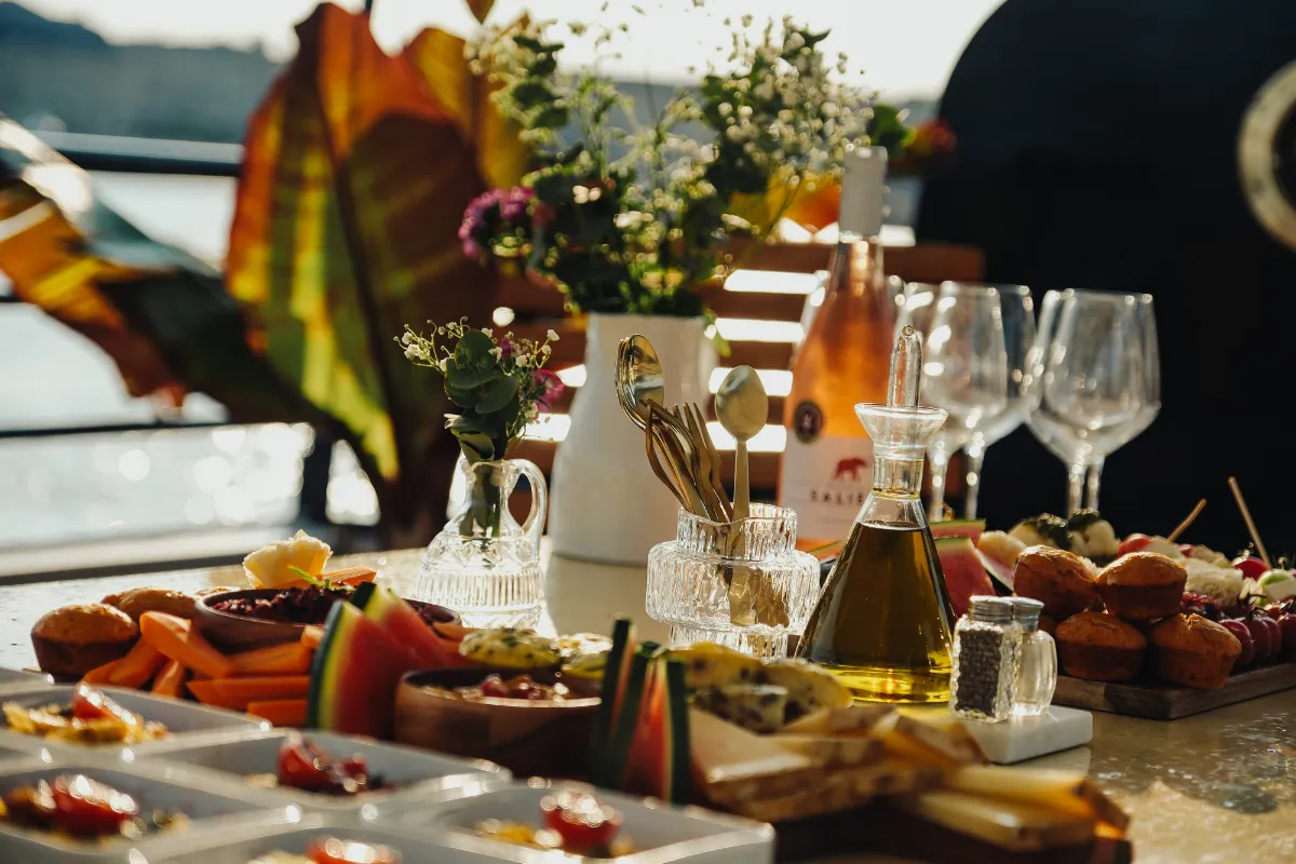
[request] What's the camera depth reading for the glass jar with cutlery at (715,528)? Roughly is fine.
[reply] 1.7 metres.
[request] What's the camera depth reading for the cheese slice at (1002,820)? Roughly is fine.
[reply] 1.3 metres.
[request] What's the camera depth reading for the wooden bowl at (264,630)? Roughly is fine.
[reply] 1.5 metres.
[request] What's the camera depth reading for the glass oil decanter at (888,563)? Roughly is fine.
[reply] 1.6 metres.
